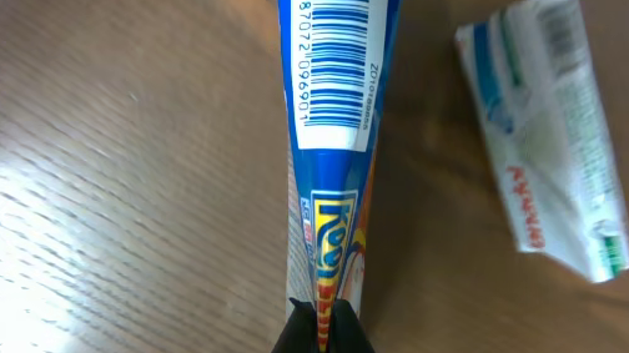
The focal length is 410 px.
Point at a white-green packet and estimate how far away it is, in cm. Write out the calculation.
Pixel: (547, 136)
Edge pixels: (489, 155), (606, 126)
Size in pixels = √((606 - 489)² + (155 - 126)²) = 121 px
Real size ≈ 5.0 cm
Depth = focal length · real size / size in pixels = 410 · 5.0 / 121 = 16.9 cm
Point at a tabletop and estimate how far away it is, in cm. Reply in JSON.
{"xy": [114, 248], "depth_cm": 17.1}
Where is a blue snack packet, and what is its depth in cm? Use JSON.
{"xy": [335, 124], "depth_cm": 8.6}
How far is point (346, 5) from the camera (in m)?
0.086
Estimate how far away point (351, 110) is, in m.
0.086
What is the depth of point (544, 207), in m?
0.178
